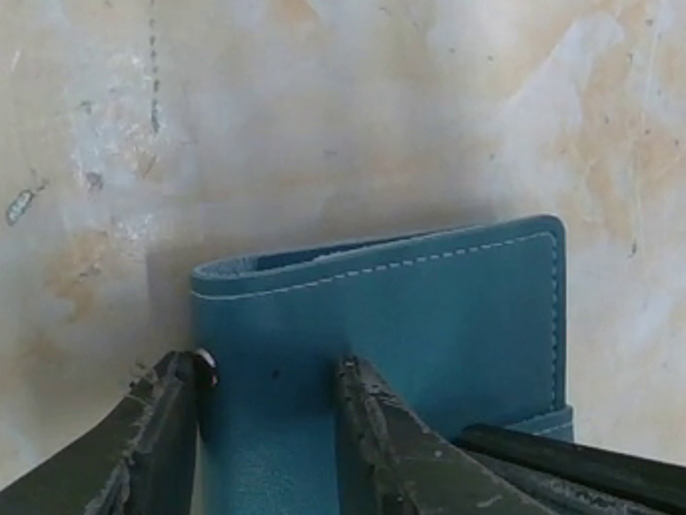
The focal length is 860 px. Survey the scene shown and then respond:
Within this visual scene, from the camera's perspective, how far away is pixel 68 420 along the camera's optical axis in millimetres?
141

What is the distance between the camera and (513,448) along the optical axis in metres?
0.153

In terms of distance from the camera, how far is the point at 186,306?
0.493 feet

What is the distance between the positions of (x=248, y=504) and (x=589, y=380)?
0.319 feet

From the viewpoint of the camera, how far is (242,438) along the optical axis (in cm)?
14.5

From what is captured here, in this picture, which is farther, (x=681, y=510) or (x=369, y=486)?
(x=681, y=510)

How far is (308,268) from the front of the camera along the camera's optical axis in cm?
14.6

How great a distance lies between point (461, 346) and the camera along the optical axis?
164 mm

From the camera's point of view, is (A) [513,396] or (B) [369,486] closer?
(B) [369,486]

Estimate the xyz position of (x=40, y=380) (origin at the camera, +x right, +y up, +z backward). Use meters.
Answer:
(-0.050, -0.020, -0.138)

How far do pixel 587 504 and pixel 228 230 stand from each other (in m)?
0.074

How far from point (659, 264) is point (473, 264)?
0.245 feet

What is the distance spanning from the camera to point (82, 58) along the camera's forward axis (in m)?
0.134

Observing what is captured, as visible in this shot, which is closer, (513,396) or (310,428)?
(310,428)

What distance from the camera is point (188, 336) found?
15.1 centimetres

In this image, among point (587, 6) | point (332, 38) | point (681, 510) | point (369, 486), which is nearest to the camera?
point (369, 486)

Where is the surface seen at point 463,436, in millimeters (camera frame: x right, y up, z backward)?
(22, -33, -163)

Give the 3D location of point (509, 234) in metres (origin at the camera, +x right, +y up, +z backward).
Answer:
(0.031, 0.004, -0.167)

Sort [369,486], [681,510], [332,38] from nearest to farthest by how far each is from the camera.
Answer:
[369,486]
[681,510]
[332,38]

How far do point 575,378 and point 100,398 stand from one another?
114 millimetres

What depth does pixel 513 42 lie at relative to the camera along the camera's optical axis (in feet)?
0.597

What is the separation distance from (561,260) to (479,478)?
85 millimetres
